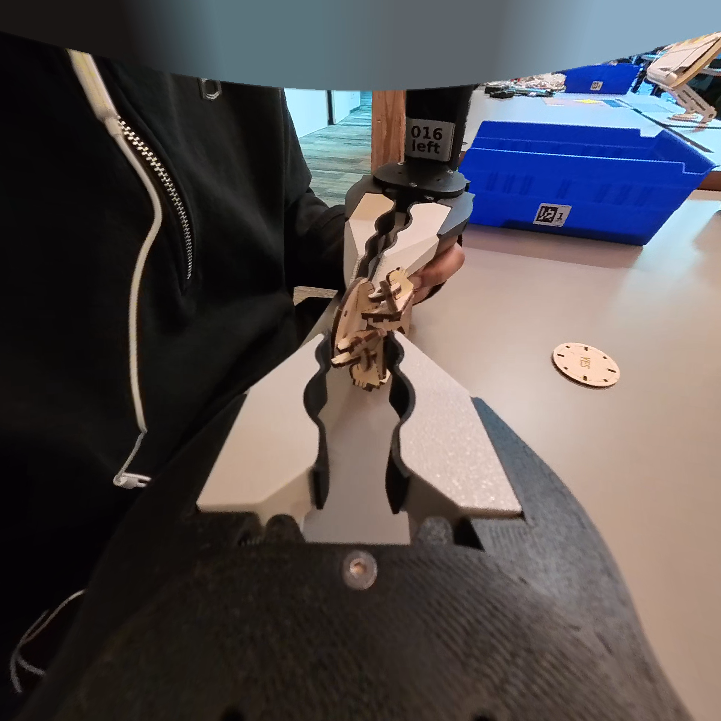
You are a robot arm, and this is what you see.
**Estimate the depth separation of the blue bin at pixel (585, 175) relative to the light wooden assembly at pixel (367, 332). Reply in plain English.**
Compared with the light wooden assembly at pixel (367, 332), the blue bin at pixel (585, 175) is farther from the lens by 24.1 cm.

**How far away does the loose round wooden disc at pixel (585, 364) sit from the point where this was shot? Reply in plain English.**
In this image, the depth of the loose round wooden disc at pixel (585, 364) is roughly 27.2 cm.

**Tell me: the spot at pixel (150, 477) or the grey table at pixel (546, 296), which is nearer the camera? Reply in plain English.**
In this photo, of the spot at pixel (150, 477) and the grey table at pixel (546, 296), the one closer to the camera is the spot at pixel (150, 477).

